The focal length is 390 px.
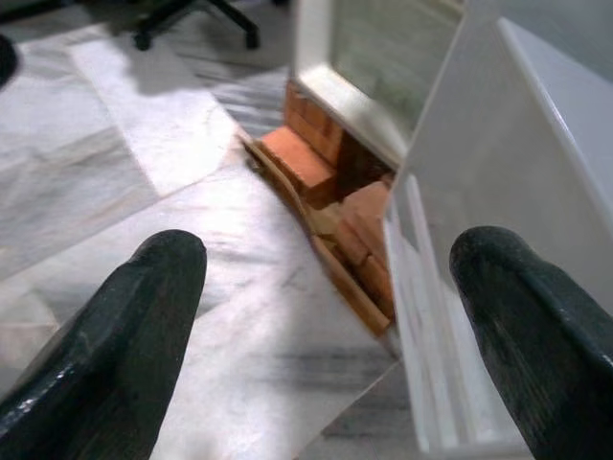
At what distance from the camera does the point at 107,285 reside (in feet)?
0.225

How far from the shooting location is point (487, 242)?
0.087 meters

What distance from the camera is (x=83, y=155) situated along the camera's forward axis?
997mm

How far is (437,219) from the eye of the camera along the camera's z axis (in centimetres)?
45.6

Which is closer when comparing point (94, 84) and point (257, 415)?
point (257, 415)

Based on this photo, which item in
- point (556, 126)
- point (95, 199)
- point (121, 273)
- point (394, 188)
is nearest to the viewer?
point (121, 273)

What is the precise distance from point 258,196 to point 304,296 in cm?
27.9

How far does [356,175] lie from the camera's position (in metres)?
0.971

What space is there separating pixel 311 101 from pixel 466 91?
52.1 centimetres

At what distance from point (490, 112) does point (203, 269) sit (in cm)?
31.3

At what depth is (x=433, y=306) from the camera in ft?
1.478

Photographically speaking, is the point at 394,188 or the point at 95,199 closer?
the point at 394,188

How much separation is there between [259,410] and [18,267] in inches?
23.86

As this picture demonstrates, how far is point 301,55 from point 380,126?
8.75 inches

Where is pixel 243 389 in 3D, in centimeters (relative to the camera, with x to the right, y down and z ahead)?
(-11.8, 30.4, 71.8)

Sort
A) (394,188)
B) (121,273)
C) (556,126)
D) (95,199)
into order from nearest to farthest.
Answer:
(121,273) < (556,126) < (394,188) < (95,199)

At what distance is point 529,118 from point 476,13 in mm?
115

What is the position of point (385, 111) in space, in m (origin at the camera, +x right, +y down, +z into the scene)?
(0.158, -0.230, 0.786)

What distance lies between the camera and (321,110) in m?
0.857

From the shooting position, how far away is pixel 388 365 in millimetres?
755

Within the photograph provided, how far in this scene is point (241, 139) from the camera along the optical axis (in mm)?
984

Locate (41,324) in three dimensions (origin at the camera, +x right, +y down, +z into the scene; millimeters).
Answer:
(-531, 198, 772)

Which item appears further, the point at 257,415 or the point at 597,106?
the point at 257,415
